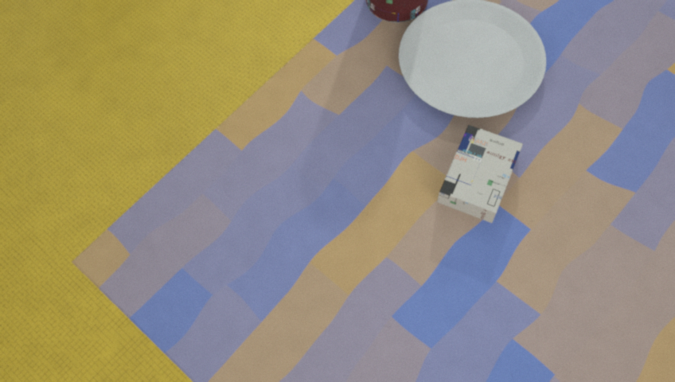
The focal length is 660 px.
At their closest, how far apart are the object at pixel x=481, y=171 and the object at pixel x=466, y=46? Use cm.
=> 1.7
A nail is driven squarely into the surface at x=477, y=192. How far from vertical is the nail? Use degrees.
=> 0
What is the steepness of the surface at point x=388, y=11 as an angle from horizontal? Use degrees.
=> 90
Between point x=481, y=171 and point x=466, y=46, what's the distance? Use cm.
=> 17.3
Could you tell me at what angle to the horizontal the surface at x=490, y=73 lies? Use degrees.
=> 0
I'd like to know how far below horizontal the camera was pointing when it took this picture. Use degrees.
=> 64
